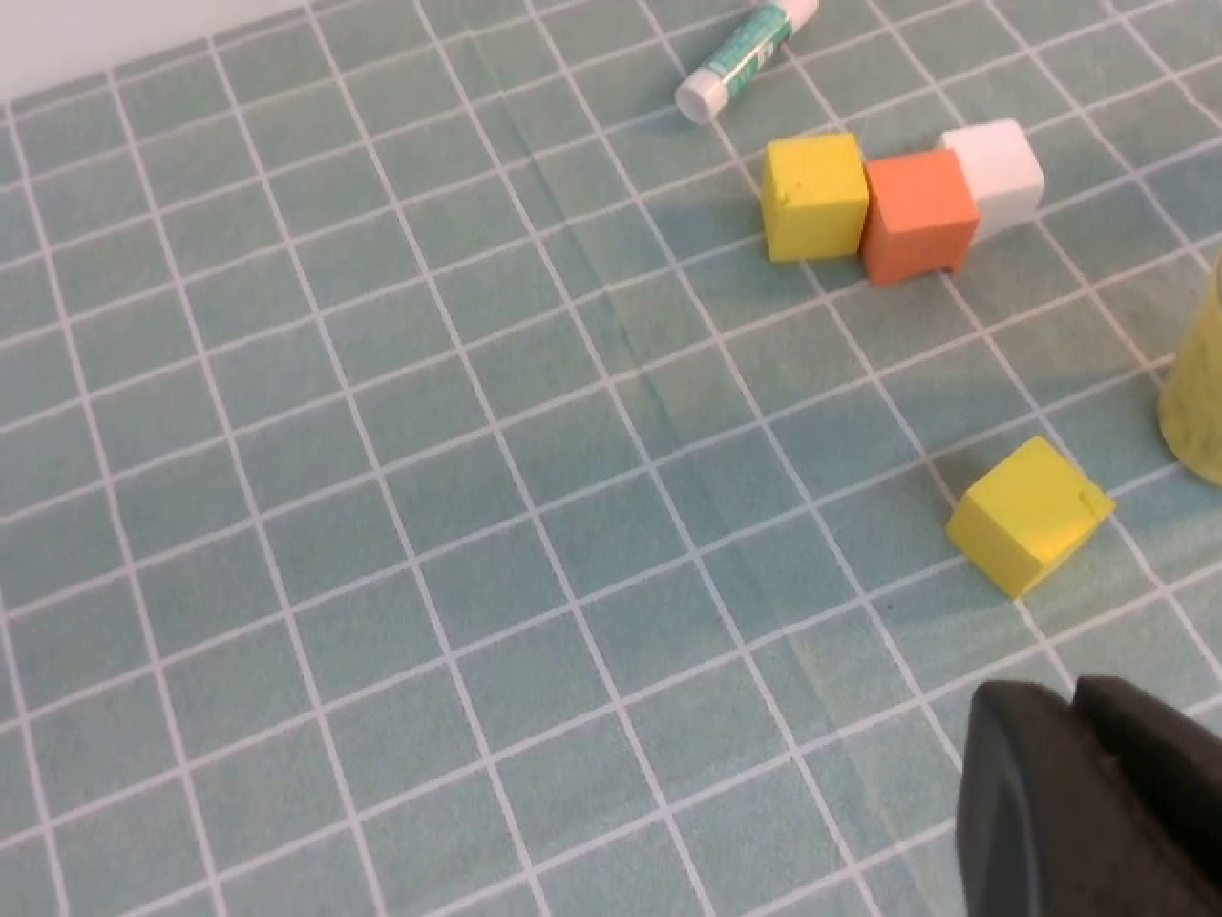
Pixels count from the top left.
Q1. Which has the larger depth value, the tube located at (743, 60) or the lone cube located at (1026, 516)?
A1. The tube.

